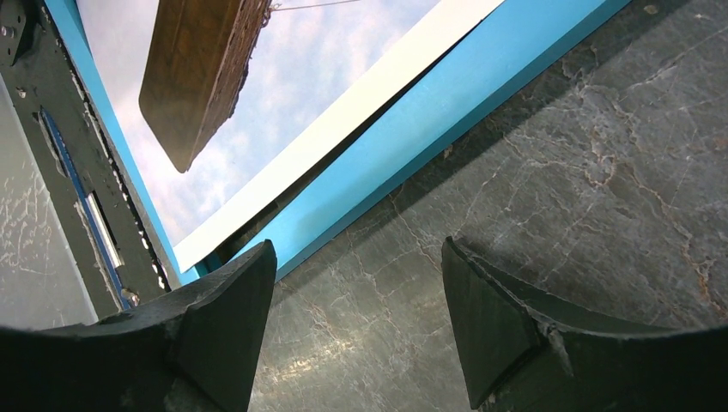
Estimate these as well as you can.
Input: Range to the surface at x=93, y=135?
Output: I'd say 301 millimeters.
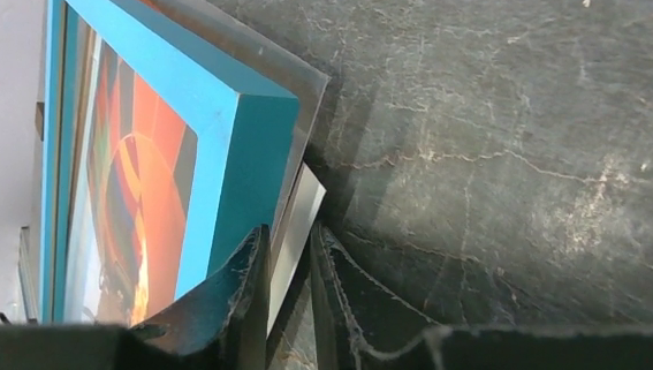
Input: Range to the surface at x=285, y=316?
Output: I'd say 170 millimeters.
